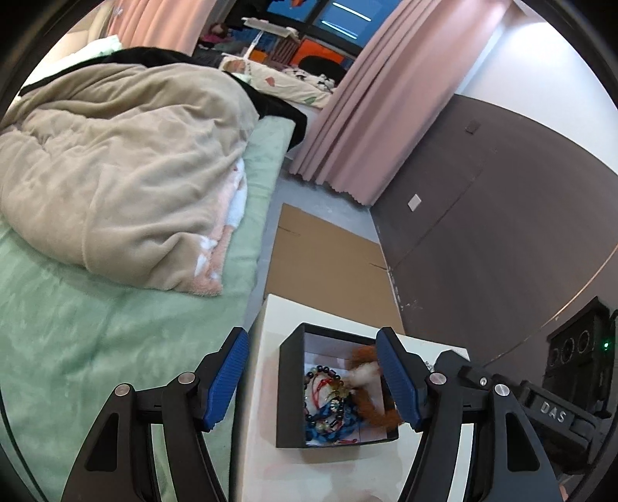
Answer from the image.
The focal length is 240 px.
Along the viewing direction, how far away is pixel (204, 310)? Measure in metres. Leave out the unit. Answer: 0.242
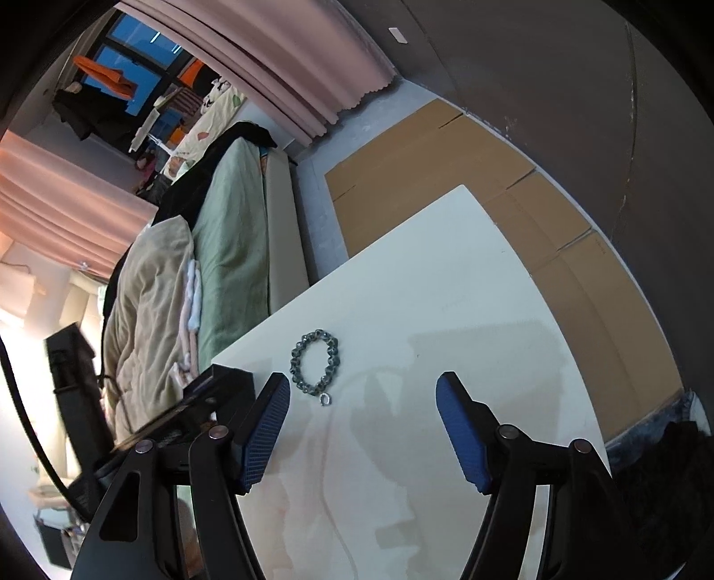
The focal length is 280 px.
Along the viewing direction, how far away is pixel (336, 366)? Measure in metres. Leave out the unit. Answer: 0.253
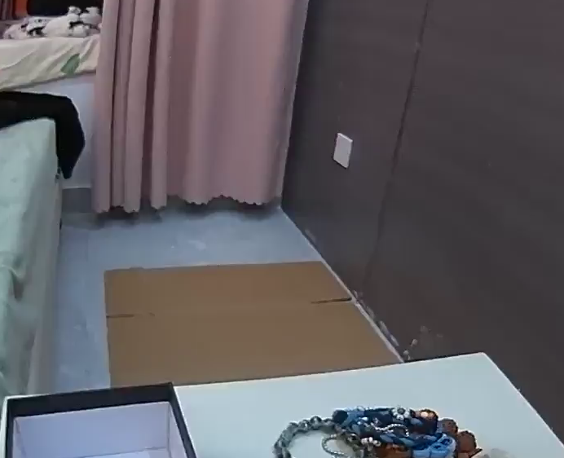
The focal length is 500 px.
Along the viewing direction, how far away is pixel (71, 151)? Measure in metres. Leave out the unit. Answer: 1.321
